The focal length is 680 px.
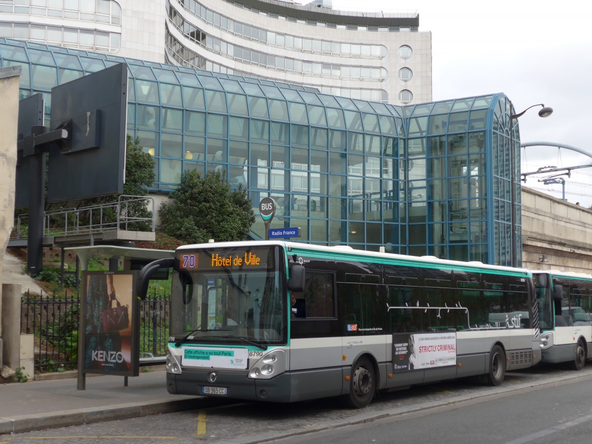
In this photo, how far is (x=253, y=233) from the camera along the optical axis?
37.8 m

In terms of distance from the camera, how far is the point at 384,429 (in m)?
9.95

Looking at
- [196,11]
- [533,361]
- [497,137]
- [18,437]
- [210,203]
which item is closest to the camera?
[18,437]

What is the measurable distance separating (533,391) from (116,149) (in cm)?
1133

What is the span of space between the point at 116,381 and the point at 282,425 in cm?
530

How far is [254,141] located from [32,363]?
26292 millimetres

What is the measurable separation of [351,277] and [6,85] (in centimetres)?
820

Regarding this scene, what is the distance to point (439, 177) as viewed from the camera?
42094 mm

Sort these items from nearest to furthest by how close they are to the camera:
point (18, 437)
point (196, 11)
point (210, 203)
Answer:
point (18, 437) → point (210, 203) → point (196, 11)

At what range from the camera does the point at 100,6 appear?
5322 cm

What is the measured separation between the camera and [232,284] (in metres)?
10.8

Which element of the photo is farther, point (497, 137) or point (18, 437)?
point (497, 137)

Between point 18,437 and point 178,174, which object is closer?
point 18,437

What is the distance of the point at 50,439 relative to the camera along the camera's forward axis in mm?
8805

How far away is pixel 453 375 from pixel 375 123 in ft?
98.9

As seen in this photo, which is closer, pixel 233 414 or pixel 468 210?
pixel 233 414

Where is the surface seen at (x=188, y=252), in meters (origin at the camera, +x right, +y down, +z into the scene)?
(-1.80, 0.52, 11.43)

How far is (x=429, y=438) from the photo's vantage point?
30.2 feet

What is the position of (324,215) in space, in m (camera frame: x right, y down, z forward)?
(1.68, -0.37, 40.47)

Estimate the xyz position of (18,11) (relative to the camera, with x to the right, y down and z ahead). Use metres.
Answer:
(-20.87, -15.83, 51.28)

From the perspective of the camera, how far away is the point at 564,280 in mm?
20438

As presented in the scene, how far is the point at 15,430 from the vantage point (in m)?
9.26

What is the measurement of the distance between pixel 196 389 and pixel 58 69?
27.2 metres
